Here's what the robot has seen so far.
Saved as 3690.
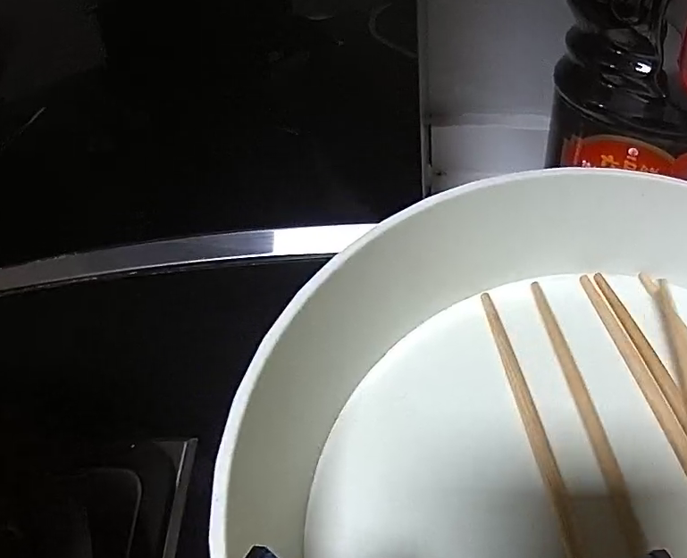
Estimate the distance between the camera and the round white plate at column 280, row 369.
18cm from the camera.
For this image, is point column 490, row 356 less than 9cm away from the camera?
no
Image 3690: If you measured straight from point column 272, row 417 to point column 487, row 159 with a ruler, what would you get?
Looks like 26cm.
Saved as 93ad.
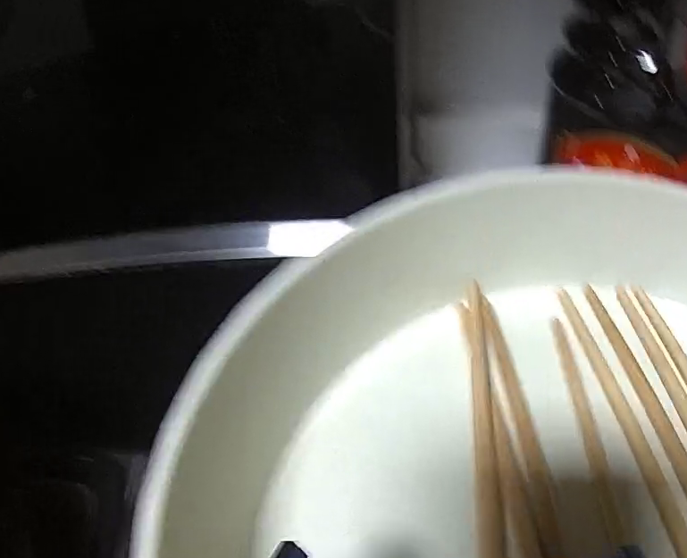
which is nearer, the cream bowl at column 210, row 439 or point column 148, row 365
I'd say the cream bowl at column 210, row 439.
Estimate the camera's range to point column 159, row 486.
Approximately 13cm.
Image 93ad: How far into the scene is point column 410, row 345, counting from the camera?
It's about 22cm away.
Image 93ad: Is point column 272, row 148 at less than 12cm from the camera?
no
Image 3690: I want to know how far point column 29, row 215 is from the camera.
I'd say 35cm.
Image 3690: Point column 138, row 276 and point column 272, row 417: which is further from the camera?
point column 138, row 276
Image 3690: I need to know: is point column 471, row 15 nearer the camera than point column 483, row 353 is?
no
